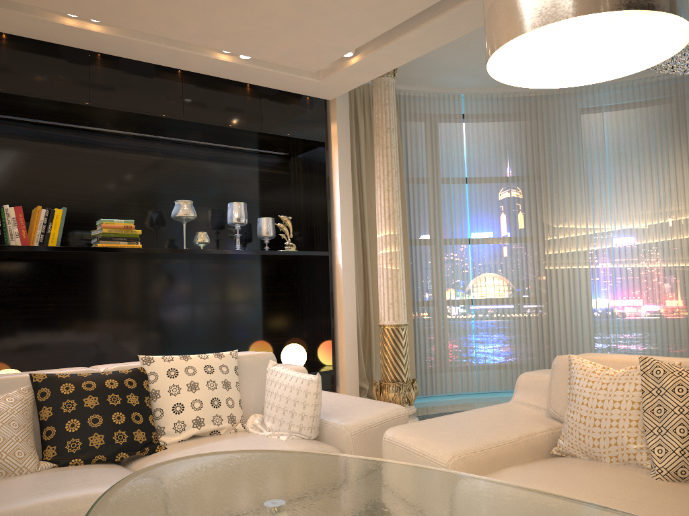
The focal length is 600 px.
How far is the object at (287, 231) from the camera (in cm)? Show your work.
Opposite edges: (282, 215), (288, 251)
Actual span ≈ 29.0 cm
Span in the image = √((288 − 282)² + (251 − 215)²) = 36 px
Depth = focal length × actual span ÷ span in the image = 600 × 29.0 ÷ 36 = 483.3 cm
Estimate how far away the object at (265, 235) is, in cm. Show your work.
Opposite edges: (266, 216), (266, 250)
Actual span ≈ 27.9 cm
Span in the image = 250 − 216 = 34 px
Depth = focal length × actual span ÷ span in the image = 600 × 27.9 ÷ 34 = 492.4 cm
